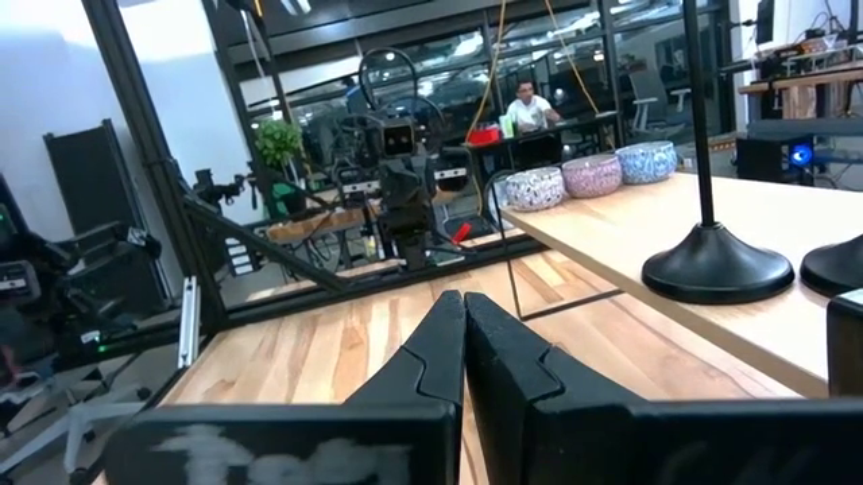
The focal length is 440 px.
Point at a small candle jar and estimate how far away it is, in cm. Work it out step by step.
Position in the image: (534, 186)
Endpoints: (508, 194), (562, 185)
Span in the image = √((562 − 508)² + (194 − 185)²) = 55 px
Physical span ≈ 5.9 cm
Distance = focal length × physical span ÷ span in the image = 440 × 5.9 ÷ 55 = 47.2 cm
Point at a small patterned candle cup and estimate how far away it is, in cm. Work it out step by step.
Position in the image: (591, 173)
Endpoints: (565, 182), (621, 170)
Span in the image = √((621 − 565)² + (182 − 170)²) = 57 px
Physical span ≈ 6.2 cm
Distance = focal length × physical span ÷ span in the image = 440 × 6.2 ÷ 57 = 47.9 cm
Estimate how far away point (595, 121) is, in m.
4.114
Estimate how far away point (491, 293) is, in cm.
66.2
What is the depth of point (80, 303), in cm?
76.0
